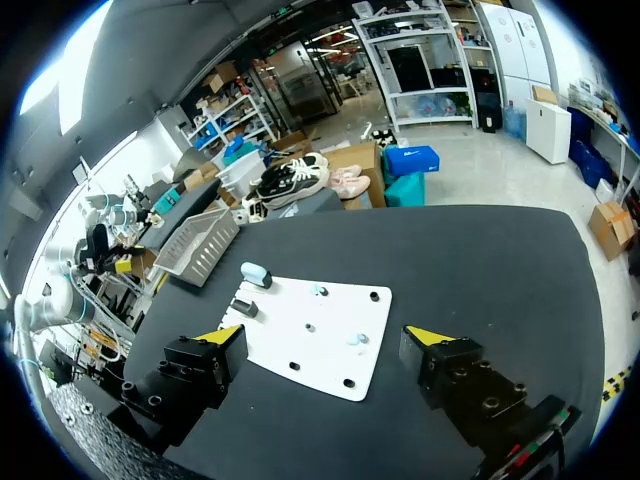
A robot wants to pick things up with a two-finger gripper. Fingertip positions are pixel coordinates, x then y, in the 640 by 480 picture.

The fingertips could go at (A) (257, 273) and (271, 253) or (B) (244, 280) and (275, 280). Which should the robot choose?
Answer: B

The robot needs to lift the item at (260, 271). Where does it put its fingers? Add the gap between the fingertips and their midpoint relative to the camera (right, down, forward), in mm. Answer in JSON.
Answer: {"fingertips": [[251, 288], [267, 268]], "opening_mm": 48, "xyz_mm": [-118, 50, 371]}

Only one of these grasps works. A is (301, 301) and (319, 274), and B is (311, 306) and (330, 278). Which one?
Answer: B

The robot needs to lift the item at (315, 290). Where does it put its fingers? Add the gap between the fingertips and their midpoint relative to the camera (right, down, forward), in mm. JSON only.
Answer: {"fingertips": [[316, 301], [324, 282]], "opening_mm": 35, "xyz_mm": [-5, 63, 322]}

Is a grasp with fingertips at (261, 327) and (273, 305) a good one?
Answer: No

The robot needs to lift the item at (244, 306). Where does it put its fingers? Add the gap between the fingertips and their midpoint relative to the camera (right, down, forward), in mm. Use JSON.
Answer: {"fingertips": [[243, 323], [253, 297]], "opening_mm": 53, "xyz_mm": [-136, 106, 351]}

